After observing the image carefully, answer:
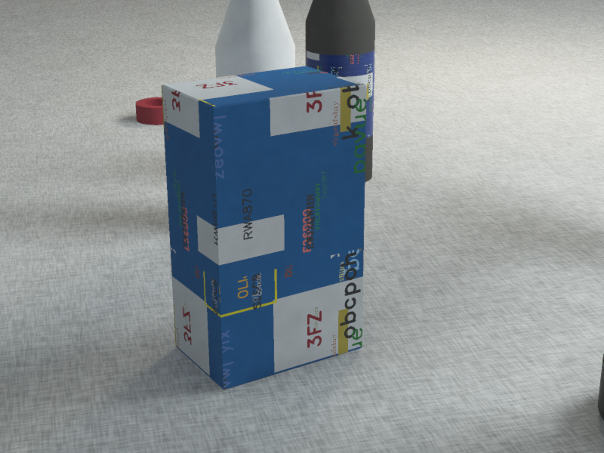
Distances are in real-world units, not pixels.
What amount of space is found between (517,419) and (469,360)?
66 mm

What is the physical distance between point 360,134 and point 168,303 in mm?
188

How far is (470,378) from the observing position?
556 millimetres

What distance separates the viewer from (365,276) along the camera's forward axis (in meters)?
0.69

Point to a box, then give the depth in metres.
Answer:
(266, 219), 0.525 metres

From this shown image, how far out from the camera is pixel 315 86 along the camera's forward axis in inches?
20.87

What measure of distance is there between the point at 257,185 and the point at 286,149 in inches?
0.94

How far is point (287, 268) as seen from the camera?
1.780 ft

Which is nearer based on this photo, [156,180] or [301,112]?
[301,112]

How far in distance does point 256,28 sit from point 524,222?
259mm

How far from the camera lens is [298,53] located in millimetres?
1455

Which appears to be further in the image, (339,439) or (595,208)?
(595,208)

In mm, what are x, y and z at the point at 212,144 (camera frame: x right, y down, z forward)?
(-44, -41, 498)

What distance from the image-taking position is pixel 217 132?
1.622 feet

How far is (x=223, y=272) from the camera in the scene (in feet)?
1.71

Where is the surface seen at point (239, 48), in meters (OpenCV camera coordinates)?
(-0.045, -0.129, 0.725)

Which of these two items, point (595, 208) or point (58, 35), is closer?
point (595, 208)

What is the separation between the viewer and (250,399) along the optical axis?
1.756ft
